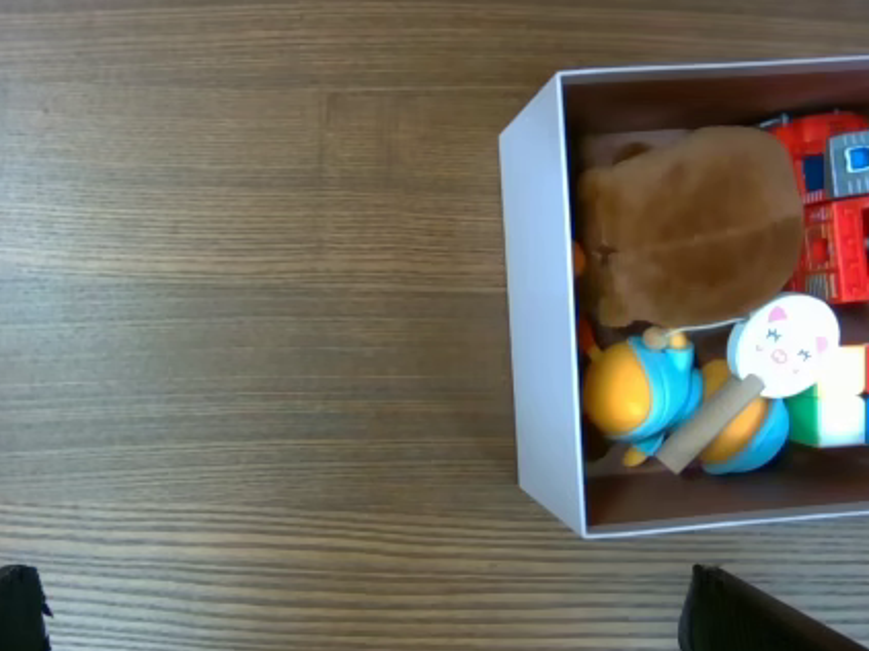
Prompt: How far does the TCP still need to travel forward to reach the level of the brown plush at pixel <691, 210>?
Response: That'd be 215 mm.

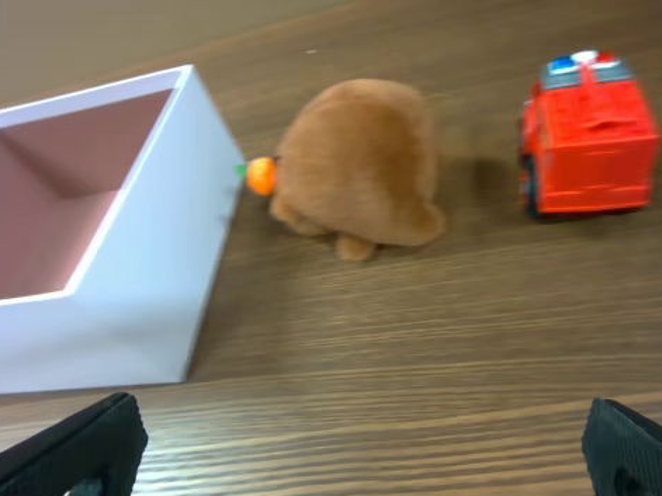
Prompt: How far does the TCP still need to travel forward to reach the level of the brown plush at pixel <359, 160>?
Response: That'd be 162 mm.

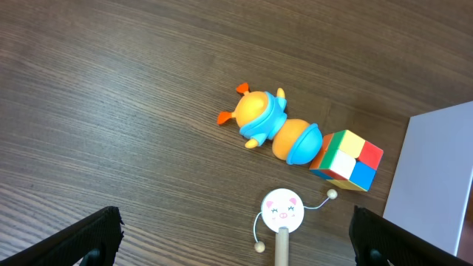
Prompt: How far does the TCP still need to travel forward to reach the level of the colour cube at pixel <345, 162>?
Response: That'd be 143 mm.

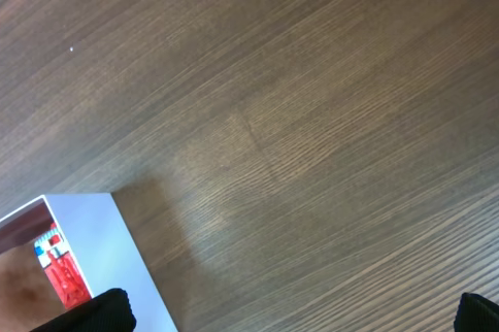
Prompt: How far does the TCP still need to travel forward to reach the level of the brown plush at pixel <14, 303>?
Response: That'd be 170 mm.

